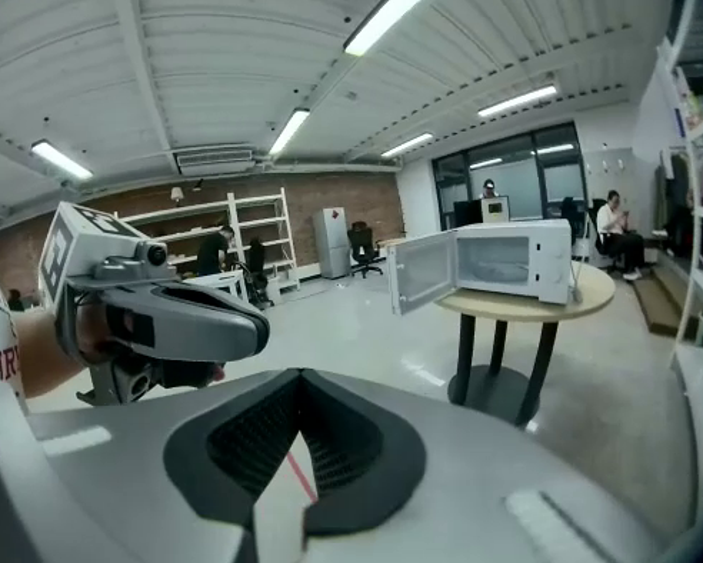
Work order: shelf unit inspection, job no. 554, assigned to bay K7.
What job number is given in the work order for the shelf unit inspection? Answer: The job number is 554.
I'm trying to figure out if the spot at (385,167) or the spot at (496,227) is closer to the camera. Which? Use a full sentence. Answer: Weighing the spot at (385,167) against the spot at (496,227) for camera distance, the nearer is the spot at (496,227).
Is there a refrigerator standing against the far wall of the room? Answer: Yes, there is.
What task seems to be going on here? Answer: Probably using hand-held grippers with an open microwave.
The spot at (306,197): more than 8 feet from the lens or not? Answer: yes
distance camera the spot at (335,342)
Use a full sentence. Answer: Along the camera's viewing axis, the spot at (335,342) is 7.8 feet out.
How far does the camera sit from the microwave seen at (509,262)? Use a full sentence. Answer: The distance from the camera to the microwave seen at (509,262) is 2.6 feet.
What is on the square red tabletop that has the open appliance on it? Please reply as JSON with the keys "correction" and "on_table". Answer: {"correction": "the tabletop is round and light wood-coloured, not square and red", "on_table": "a white microwave"}
